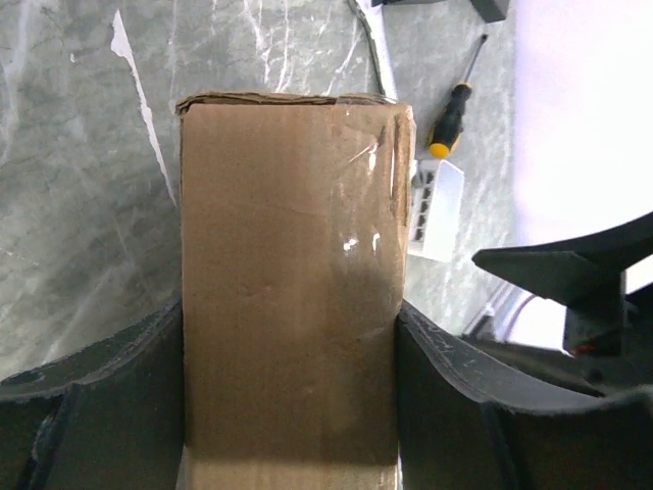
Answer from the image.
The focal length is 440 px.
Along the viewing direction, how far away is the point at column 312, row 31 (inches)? 12.5 inches.
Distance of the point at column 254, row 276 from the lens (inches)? 4.6 inches.
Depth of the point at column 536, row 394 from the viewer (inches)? 2.6 inches.
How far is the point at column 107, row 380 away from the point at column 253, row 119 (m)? 0.073 metres.
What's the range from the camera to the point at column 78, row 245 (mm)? 211 millimetres.
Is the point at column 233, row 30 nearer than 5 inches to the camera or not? Nope.
